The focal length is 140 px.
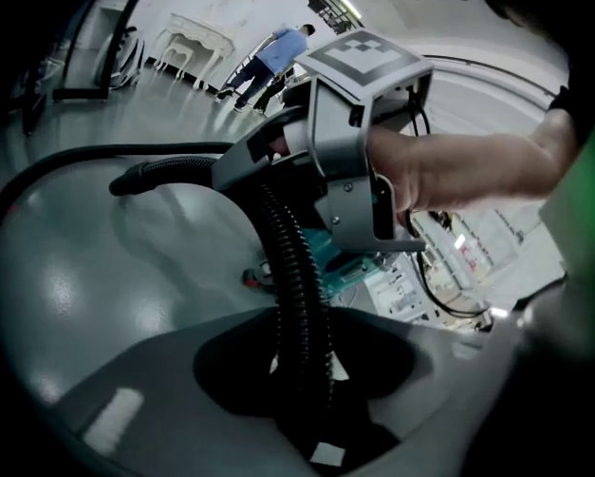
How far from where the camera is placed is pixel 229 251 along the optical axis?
1.405ft

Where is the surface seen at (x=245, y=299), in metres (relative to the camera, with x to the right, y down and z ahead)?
(-0.147, 0.172, 0.375)

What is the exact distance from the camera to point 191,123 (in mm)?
649

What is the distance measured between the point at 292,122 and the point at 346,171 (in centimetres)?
6.3

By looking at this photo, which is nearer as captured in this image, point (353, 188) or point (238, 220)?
point (353, 188)

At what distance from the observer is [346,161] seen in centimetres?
8.5

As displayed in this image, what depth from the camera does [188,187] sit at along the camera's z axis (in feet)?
1.414

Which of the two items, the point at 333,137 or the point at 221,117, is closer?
the point at 333,137

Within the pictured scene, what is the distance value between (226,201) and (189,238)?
0.238 metres

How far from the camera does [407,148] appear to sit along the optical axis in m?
0.092

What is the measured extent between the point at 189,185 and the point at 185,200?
3.14 inches

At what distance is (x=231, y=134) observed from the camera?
97.2 cm

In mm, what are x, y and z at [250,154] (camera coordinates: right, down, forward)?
(-41, -72, 110)

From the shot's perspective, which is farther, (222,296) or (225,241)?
(225,241)

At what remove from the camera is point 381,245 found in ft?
0.329

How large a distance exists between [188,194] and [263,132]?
1.556 ft

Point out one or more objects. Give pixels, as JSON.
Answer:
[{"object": "hose", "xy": [298, 299]}]

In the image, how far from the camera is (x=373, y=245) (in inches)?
4.01
